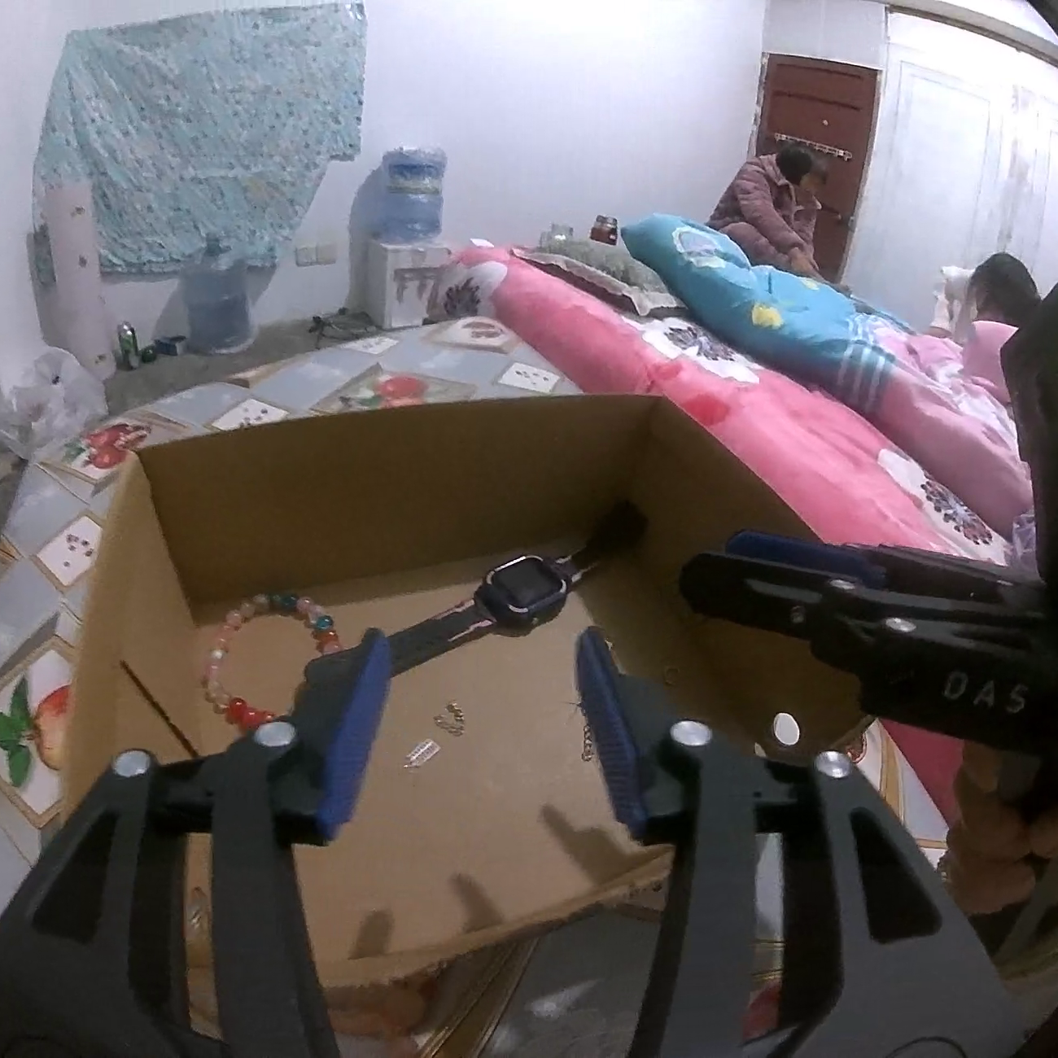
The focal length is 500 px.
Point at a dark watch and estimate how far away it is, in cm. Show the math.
Position in the image: (523, 592)
Edges: (502, 564), (535, 627)
Size in the image = sqrt((535 - 502)^2 + (627 - 564)^2) = 71 px
Actual size ≈ 4.3 cm
Distance = focal length * actual size / size in the image = 500 * 4.3 / 71 = 30.3 cm
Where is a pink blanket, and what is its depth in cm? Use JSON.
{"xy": [849, 479], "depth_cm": 39.1}
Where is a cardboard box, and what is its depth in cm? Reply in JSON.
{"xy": [383, 516], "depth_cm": 27.2}
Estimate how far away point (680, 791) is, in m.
0.064
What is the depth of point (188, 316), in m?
1.645
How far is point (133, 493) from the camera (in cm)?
18.4
